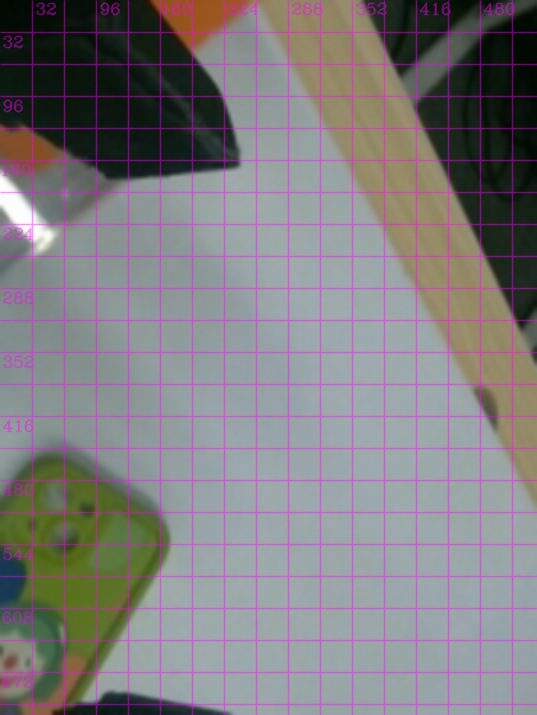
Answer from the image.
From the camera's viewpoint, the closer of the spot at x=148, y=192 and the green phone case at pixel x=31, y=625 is the green phone case at pixel x=31, y=625.
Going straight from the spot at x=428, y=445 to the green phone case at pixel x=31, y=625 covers 263 millimeters.
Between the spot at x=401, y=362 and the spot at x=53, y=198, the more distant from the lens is the spot at x=401, y=362.
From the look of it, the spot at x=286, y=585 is 323 millimeters from the camera.
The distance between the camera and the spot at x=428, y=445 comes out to 394 millimeters.
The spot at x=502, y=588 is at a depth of 447 millimeters.
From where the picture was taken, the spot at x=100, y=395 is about 260 millimeters away.
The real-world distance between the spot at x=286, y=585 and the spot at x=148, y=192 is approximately 216 millimeters.
